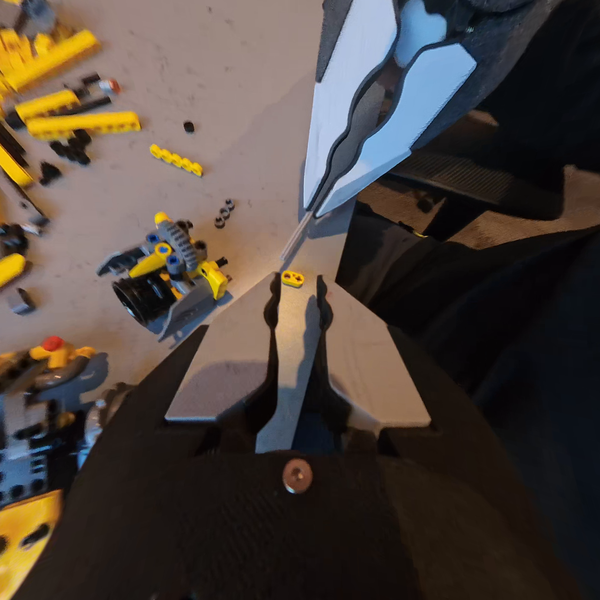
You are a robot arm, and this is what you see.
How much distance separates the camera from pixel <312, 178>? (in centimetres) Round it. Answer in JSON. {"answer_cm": 15}
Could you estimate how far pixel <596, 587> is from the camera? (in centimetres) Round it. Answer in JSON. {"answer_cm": 10}
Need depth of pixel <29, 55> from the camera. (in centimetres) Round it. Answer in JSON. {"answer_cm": 19}
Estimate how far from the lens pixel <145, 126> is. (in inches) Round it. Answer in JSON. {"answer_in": 8}
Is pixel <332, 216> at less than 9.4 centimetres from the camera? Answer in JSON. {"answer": false}
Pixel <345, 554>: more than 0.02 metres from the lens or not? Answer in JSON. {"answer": true}
